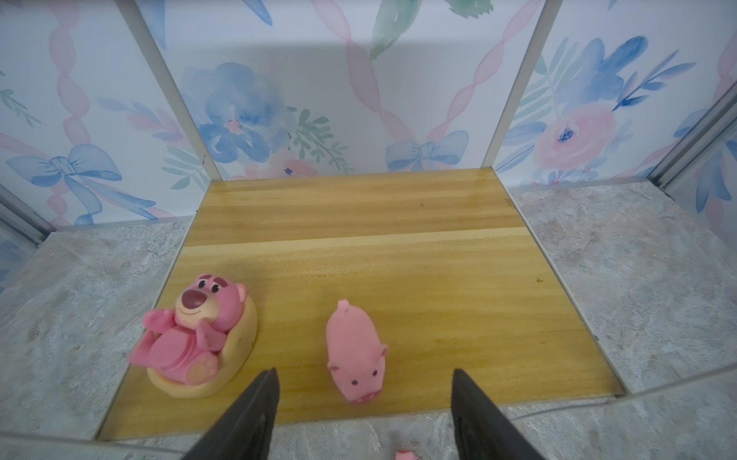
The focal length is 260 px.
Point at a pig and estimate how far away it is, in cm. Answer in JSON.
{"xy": [357, 354], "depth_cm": 13.6}
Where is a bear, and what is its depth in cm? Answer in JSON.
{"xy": [195, 335], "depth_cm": 13.5}
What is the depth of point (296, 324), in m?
0.170
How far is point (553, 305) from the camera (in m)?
0.178
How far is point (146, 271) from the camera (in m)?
0.384
